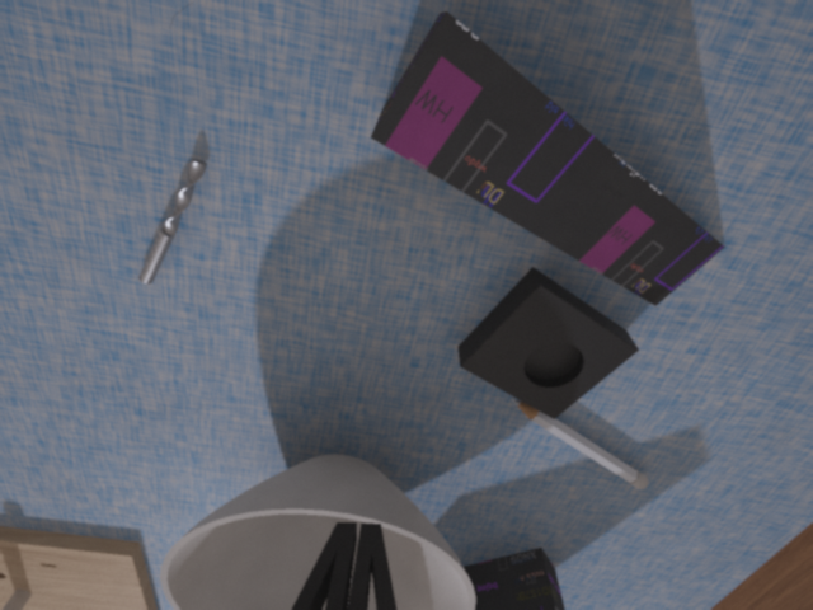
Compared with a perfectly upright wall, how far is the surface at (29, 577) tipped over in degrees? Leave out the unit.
90
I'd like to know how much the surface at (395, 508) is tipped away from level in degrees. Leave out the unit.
59
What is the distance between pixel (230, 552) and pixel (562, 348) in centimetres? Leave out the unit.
24
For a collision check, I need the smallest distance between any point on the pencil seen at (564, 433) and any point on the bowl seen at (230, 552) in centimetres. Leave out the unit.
8
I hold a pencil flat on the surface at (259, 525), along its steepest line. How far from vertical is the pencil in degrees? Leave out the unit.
39
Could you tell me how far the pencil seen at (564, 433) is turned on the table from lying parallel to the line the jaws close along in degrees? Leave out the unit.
36
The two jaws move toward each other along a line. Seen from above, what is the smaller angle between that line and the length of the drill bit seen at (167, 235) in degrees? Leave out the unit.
56
